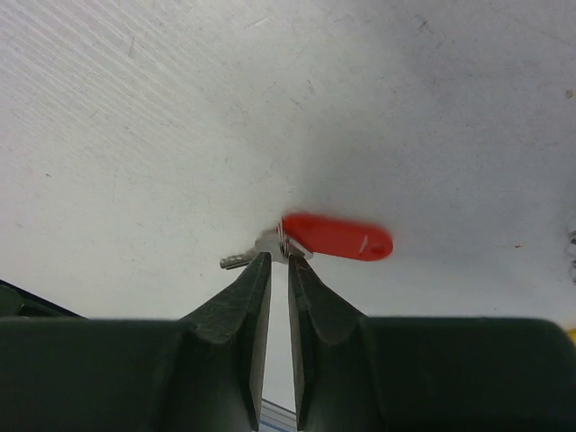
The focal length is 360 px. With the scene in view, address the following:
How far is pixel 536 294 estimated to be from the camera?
159mm

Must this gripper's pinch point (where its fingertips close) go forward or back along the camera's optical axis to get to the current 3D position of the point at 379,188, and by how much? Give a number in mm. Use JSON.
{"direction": "back", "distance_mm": 21}

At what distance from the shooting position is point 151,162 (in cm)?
13.9

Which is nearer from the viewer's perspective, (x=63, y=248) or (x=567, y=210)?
(x=567, y=210)

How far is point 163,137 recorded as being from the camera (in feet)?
0.421

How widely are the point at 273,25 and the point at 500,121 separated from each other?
70 mm

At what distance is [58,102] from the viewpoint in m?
0.125

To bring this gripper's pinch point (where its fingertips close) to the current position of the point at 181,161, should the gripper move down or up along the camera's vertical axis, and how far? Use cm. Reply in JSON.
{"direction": "up", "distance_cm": 3.9}

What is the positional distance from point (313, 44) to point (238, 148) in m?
0.045

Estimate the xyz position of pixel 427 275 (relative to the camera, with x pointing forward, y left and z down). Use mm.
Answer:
(162, -65, 28)

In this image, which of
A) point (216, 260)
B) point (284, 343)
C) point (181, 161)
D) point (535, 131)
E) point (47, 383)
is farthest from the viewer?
point (284, 343)

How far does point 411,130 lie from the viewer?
10.9 centimetres

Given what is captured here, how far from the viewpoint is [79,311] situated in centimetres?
27.5

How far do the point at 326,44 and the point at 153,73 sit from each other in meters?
0.054

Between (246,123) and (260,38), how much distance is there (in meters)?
0.029

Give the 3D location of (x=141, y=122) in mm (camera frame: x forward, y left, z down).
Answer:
(125, 51, -33)

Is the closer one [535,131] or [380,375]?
[380,375]

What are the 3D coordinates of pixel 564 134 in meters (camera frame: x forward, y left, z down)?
(0.101, -0.081, -0.023)

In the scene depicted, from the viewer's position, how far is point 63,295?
257mm

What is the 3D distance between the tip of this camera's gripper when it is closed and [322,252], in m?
0.019

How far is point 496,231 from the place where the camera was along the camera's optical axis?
0.134 meters

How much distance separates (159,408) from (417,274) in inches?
5.91

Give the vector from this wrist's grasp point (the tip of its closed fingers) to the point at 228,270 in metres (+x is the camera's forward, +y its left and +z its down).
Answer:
(0.040, 0.028, 0.011)

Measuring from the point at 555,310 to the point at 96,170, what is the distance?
218mm

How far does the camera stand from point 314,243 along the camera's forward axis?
0.492 feet

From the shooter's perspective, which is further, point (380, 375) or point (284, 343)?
point (284, 343)

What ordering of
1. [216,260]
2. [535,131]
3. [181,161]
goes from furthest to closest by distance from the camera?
[216,260], [181,161], [535,131]
